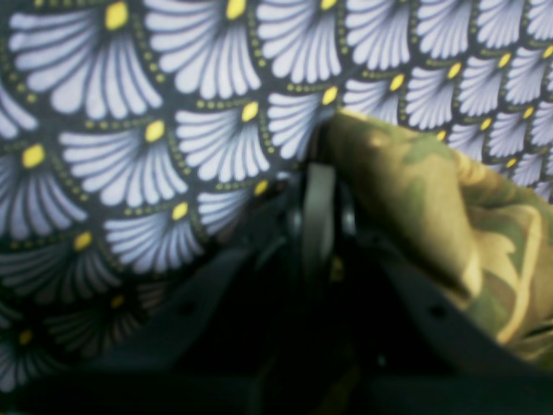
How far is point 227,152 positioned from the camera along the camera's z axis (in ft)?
0.341

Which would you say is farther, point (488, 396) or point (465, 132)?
point (465, 132)

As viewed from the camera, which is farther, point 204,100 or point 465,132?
point 465,132

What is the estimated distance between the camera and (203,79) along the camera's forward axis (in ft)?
0.302

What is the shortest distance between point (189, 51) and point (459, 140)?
120 millimetres

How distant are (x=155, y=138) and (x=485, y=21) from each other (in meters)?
0.130

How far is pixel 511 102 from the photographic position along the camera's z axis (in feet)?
0.456

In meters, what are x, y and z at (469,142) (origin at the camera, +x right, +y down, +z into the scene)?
(0.093, -0.032, 0.141)

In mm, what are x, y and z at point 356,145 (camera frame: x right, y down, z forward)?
(26, -20, 98)

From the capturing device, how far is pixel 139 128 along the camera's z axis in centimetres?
9.2

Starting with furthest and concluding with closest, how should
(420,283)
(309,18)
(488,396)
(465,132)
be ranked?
(465,132) → (309,18) → (420,283) → (488,396)

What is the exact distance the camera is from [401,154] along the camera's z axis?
0.092 metres

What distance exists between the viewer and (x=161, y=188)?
102 millimetres

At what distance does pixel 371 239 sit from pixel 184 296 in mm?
50

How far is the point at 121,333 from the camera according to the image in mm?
121

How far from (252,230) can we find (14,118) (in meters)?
0.064

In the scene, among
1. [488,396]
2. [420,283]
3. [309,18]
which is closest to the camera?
[488,396]

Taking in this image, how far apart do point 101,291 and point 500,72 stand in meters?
0.182

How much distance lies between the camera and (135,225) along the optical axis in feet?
0.342

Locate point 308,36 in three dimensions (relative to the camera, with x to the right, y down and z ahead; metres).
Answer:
(0.010, -0.053, 0.096)

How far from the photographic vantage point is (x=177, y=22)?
84 mm

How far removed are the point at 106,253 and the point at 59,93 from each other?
0.049 metres

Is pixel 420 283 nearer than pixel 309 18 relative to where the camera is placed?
Yes
